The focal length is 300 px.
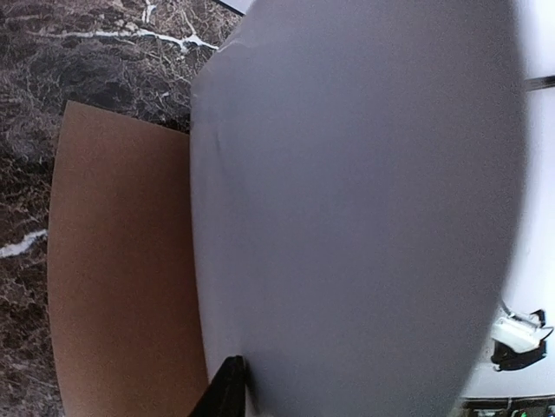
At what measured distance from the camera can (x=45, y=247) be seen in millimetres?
168

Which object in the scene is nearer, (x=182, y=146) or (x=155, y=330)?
(x=155, y=330)

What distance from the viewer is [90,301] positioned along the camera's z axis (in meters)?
0.188

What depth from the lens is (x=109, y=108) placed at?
0.219m

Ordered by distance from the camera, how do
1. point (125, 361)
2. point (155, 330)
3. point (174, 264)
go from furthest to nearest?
point (174, 264) > point (155, 330) > point (125, 361)

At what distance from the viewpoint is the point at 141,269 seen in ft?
0.740

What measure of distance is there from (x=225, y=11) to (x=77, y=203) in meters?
0.323

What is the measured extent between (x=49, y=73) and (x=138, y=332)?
8.79 inches

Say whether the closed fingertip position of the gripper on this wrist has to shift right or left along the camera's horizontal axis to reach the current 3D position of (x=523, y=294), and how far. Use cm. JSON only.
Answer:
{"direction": "right", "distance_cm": 74.4}

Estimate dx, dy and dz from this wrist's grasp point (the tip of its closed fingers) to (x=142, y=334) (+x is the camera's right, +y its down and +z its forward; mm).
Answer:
(-107, 48, 122)

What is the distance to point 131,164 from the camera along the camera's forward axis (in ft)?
0.758

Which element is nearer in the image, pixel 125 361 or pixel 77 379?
pixel 77 379

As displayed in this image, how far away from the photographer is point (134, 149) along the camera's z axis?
23.4cm

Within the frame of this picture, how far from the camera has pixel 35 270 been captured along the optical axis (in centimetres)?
15.9

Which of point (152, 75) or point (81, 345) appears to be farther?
point (152, 75)

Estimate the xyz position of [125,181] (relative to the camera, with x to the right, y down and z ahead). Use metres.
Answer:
(-0.119, -0.023, 0.225)

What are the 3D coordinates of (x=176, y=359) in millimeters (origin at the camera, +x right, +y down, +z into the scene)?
(-83, 133, 233)

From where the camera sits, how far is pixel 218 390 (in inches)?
2.70

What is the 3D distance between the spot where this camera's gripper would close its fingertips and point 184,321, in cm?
18.0

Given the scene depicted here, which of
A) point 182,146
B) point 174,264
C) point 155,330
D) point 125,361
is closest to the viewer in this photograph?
point 125,361

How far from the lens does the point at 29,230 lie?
0.160 metres

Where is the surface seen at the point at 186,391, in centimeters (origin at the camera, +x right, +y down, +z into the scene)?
(-7.7, 16.8, 23.4)

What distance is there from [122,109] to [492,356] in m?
0.713

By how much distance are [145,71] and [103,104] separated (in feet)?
0.195

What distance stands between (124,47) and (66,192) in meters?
0.150

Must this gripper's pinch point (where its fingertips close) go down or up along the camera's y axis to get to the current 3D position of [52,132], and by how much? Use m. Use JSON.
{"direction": "up", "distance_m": 0.112}

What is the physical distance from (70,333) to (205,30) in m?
0.347
